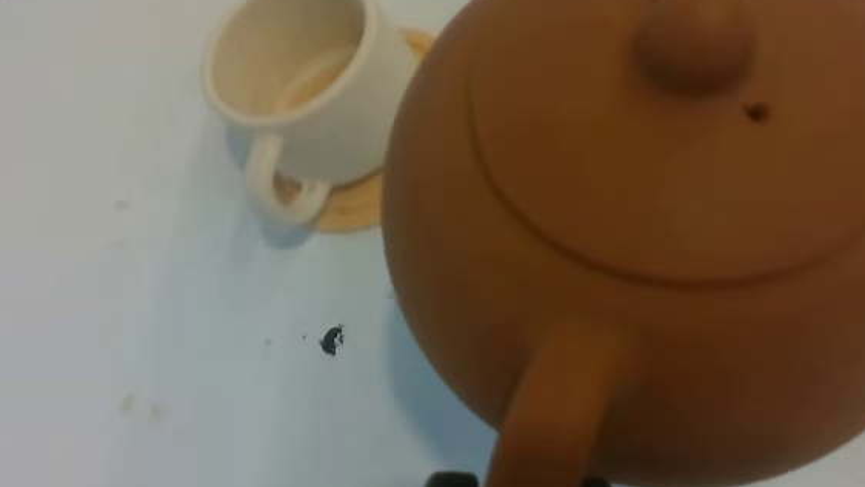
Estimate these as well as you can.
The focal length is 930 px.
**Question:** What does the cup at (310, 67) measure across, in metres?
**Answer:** 0.049 m

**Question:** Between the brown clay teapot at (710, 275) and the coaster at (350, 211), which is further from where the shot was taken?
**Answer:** The coaster

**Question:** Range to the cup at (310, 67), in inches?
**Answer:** 11.5 in

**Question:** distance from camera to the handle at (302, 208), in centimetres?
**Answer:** 26.9 cm

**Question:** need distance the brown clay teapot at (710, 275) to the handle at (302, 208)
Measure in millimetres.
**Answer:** 179 mm

